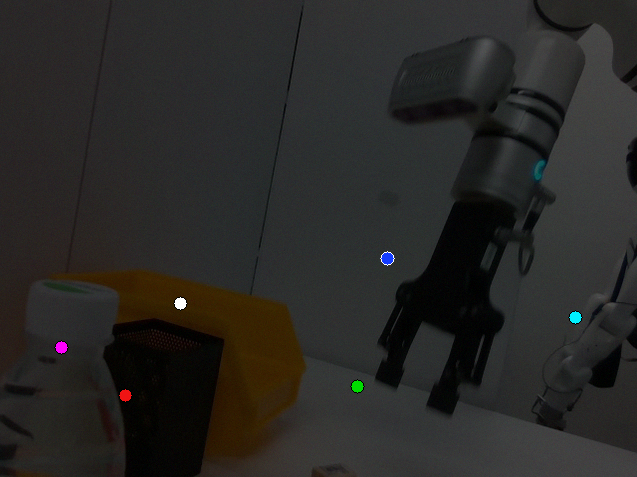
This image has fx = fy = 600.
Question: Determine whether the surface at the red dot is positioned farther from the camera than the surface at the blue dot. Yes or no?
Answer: no

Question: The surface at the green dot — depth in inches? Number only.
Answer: 33.7

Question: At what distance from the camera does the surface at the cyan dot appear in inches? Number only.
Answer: 99.4

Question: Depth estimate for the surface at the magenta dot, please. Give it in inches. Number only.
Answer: 8.8

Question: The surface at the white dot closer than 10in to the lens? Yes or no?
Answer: no

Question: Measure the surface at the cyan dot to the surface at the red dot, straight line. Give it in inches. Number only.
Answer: 95.5

